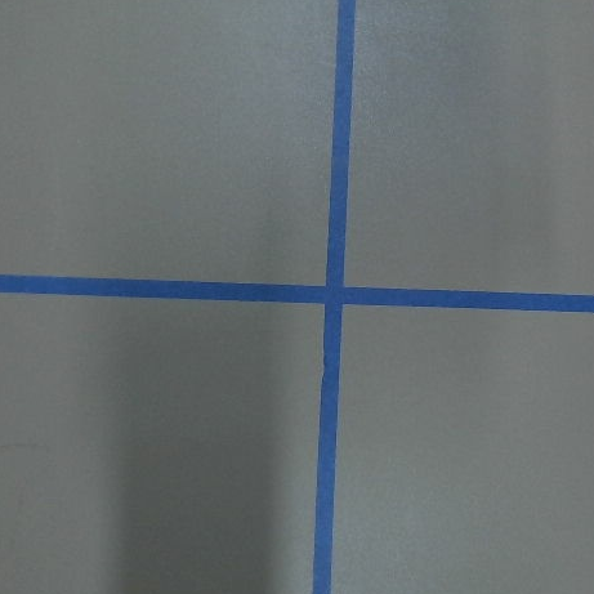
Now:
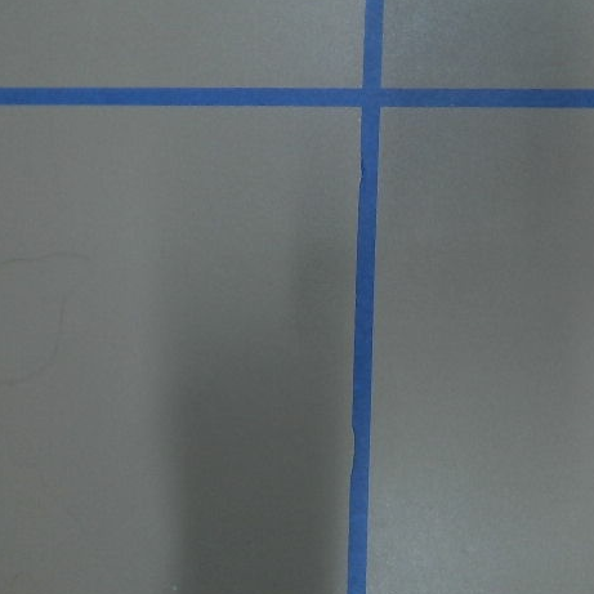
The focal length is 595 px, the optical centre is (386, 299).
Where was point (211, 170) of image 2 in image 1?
[177, 362]
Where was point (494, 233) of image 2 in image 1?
[448, 425]
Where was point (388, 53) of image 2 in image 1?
[350, 254]
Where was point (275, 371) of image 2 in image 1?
[237, 559]
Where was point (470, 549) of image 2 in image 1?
out of view
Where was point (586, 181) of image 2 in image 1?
[532, 376]
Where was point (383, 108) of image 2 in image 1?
[345, 306]
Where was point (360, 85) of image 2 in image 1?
[324, 283]
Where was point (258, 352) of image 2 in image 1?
[221, 540]
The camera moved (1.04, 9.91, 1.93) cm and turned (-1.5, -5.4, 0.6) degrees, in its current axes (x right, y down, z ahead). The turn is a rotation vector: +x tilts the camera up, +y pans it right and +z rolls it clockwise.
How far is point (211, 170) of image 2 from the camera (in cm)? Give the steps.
In image 1: (177, 362)
Lens distortion: small
Without the rotation = (177, 362) rotated by (1.5, 5.4, -0.6) degrees = (239, 347)
Parallax in y = 347 - 170 = 177 px
Pixels from centre = 347 - 299 = 48 px
Depth = (focal length * move down - pixels from centre * move ahead) / parallax = (595 * 9.91 - 48 * 1.93) / 177 = (5896.45 - 92.64) / 177 = 5803.81 / 177 = 32.8 cm
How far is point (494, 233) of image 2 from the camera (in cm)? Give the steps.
In image 1: (448, 425)
Lens distortion: small
Without the rotation = (448, 425) rotated by (1.5, 5.4, -0.6) degrees = (506, 410)
Parallax in y = 410 - 233 = 177 px
Pixels from centre = 410 - 299 = 111 px
Depth = (focal length * move down - pixels from centre * move ahead) / parallax = (595 * 9.91 - 111 * 1.93) / 177 = (5896.45 - 214.23) / 177 = 5682.22 / 177 = 32.1 cm
